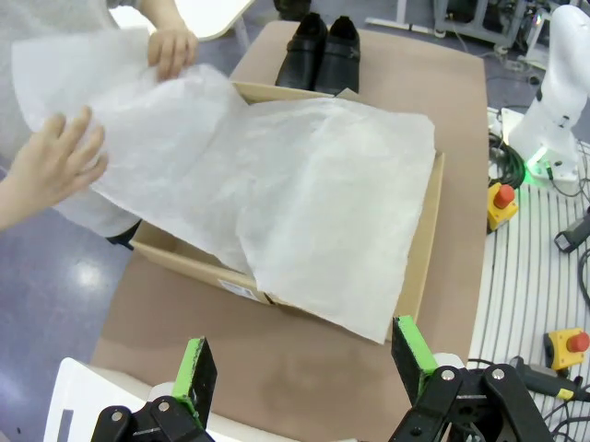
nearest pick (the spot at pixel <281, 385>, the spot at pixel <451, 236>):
the spot at pixel <281, 385>
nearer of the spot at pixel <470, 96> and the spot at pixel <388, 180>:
the spot at pixel <388, 180>
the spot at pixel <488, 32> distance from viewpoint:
179.7 cm
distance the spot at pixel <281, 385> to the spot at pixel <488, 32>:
254.7 cm
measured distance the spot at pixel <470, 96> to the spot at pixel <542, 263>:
39.7 cm
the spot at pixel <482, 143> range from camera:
58.3 cm
